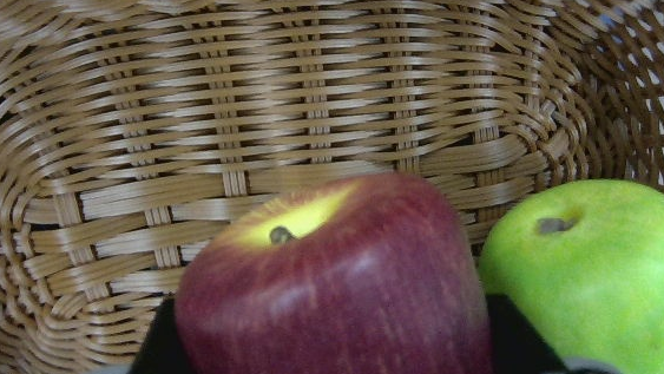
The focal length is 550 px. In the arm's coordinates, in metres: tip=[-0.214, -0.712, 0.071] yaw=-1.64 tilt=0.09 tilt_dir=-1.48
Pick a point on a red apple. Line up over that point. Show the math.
Red apple: pixel (327, 319)
Spot straight below the gripper: (332, 315)
Gap right in the image ≈ -0.007 m
Gap up in the image ≈ 0.020 m
Image right, in the arm's axes = (cos(yaw), sin(yaw)) = (cos(-1.64), sin(-1.64)) = (-0.069, -0.998)
Image up, in the arm's axes = (-sin(yaw), cos(yaw)) = (0.998, -0.069)
Move = gap right × image right + gap up × image up = -0.007 × (-0.069, -0.998) + 0.020 × (0.998, -0.069) = (0.020, 0.006) m
Target = tip + move = (-0.214, -0.712) + (0.020, 0.006) = (-0.194, -0.706) m
Length of the move = √(0.020² + 0.006²) = 0.021 m
Lined up to begin with (within 0.02 m)? 0.021 ≥ 0.02, so no
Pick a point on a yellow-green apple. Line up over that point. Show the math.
Yellow-green apple: pixel (585, 273)
Spot straight below the gripper: (332, 315)
Gap right in the image ≈ 0.076 m
Gap up in the image ≈ 0.009 m
Image right, in the arm's axes = (cos(yaw), sin(yaw)) = (cos(-1.64), sin(-1.64)) = (-0.069, -0.998)
Image up, in the arm's axes = (-sin(yaw), cos(yaw)) = (0.998, -0.069)
Move = gap right × image right + gap up × image up = 0.076 × (-0.069, -0.998) + 0.009 × (0.998, -0.069) = (0.004, -0.076) m
Target = tip + move = (-0.214, -0.712) + (0.004, -0.076) = (-0.210, -0.788) m
Length of the move = √(0.004² + (-0.076)²) = 0.076 m
Lined up to begin with (within 0.02 m)? 0.076 ≥ 0.02, so no
